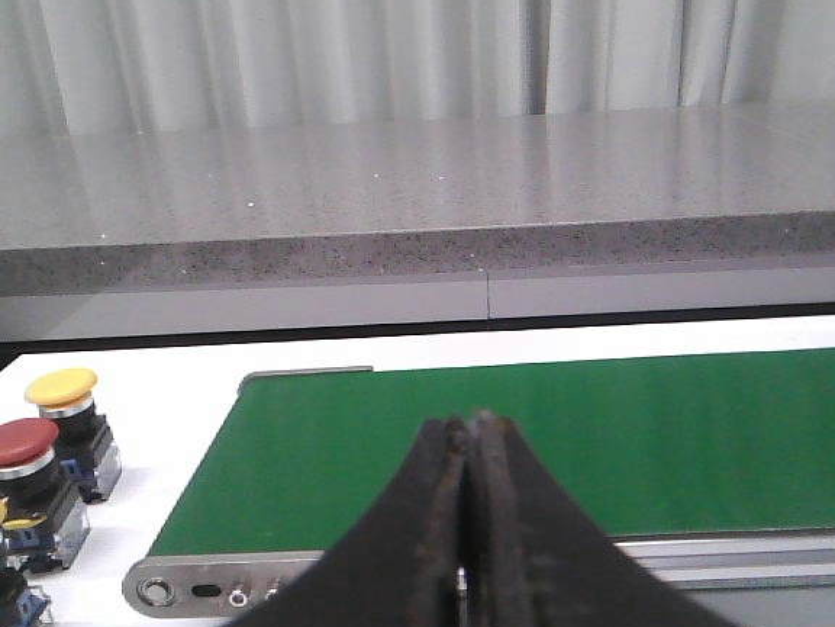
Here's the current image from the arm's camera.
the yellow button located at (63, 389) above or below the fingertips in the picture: Above
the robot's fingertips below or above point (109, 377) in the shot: Below
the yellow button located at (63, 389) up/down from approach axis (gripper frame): Down: 0.117 m
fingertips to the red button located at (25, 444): 0.326 m
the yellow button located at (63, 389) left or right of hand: Left
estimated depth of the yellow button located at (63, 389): 0.410 m
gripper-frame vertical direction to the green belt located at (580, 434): Down
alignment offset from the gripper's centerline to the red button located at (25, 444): Left: 0.214 m; down: 0.118 m
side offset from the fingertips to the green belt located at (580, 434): Right: 0.060 m
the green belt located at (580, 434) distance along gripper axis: 0.209 m
